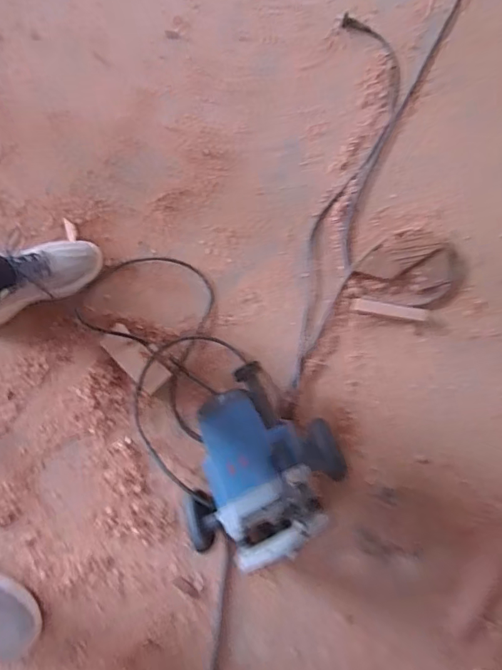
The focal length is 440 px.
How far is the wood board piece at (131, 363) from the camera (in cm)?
81.1
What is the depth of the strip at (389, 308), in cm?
84.7
